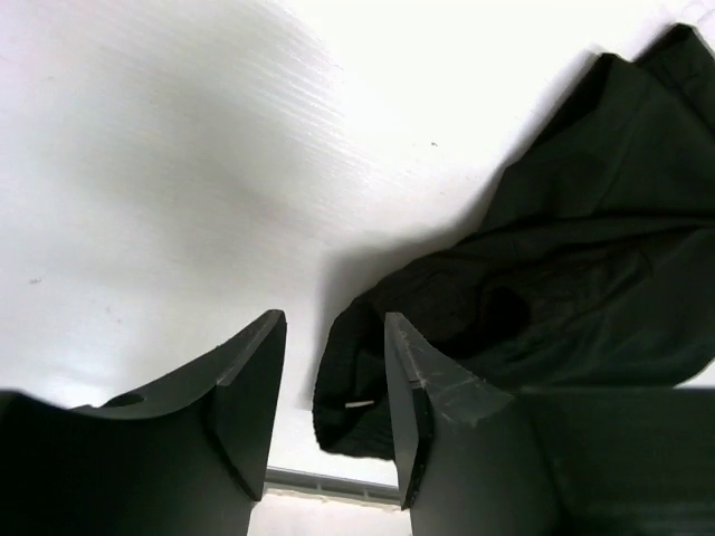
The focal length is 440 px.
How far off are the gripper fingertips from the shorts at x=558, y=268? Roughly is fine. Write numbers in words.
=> One hundred sixty-eight millimetres
